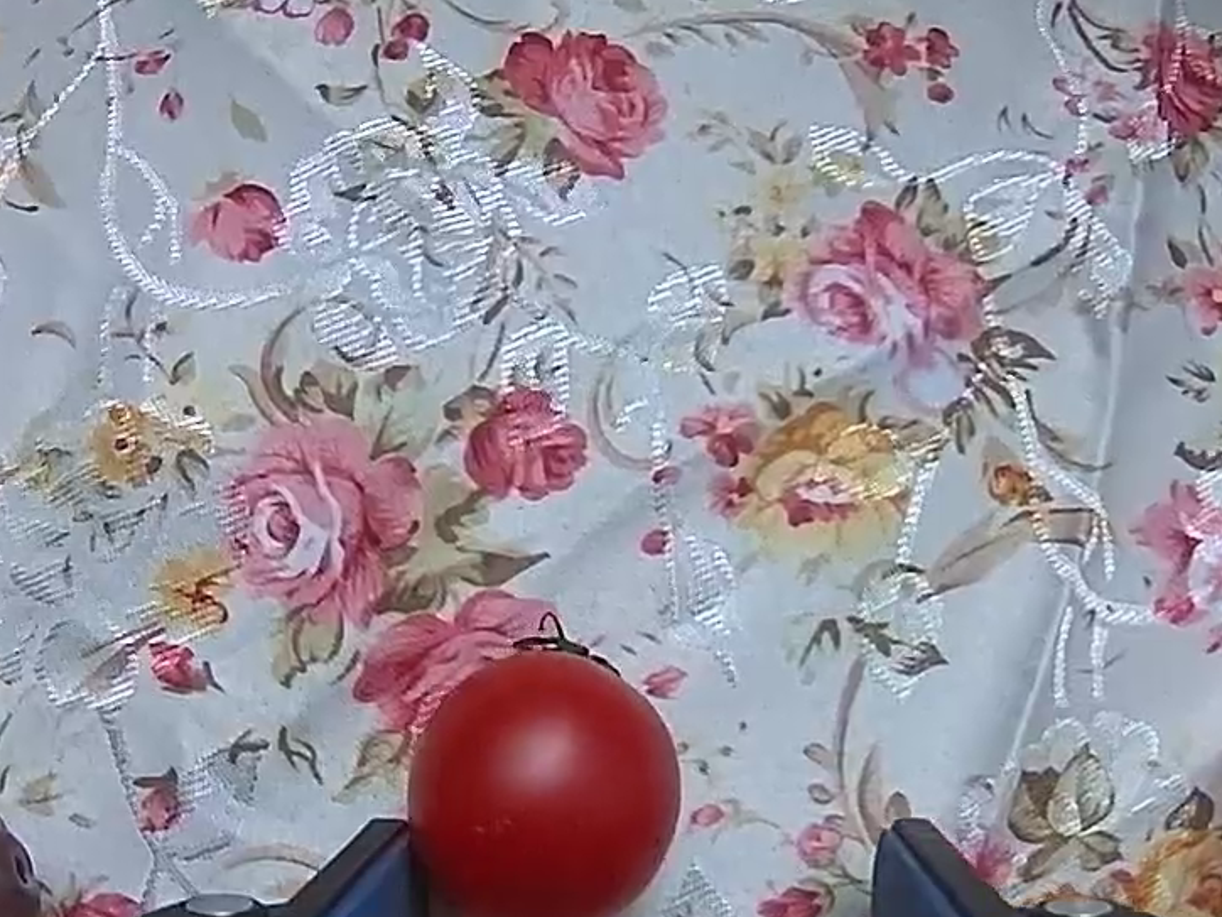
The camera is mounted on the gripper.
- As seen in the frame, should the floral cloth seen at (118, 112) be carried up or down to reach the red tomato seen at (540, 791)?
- down
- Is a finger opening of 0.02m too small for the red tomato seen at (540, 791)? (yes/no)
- yes
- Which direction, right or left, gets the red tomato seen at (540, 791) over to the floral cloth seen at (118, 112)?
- left
